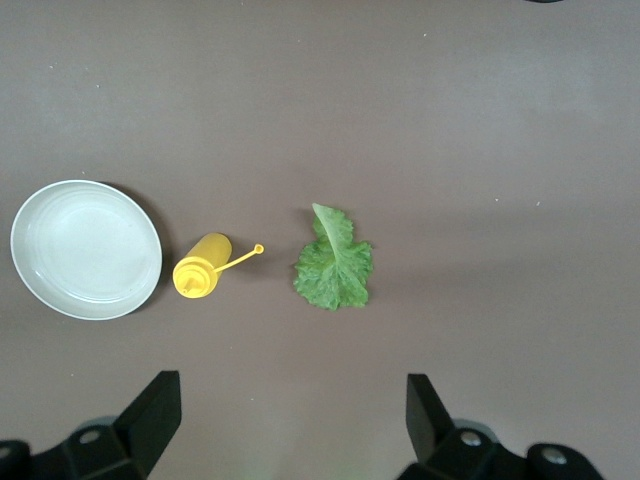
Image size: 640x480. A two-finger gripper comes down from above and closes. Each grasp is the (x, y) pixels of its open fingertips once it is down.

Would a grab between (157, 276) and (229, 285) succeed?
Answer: Yes

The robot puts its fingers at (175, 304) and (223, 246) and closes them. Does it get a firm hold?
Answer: Yes

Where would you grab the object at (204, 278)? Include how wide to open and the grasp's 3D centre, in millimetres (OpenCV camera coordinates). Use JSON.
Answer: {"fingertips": [[190, 242], [208, 311]], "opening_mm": 80, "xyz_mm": [-134, 40, 421]}

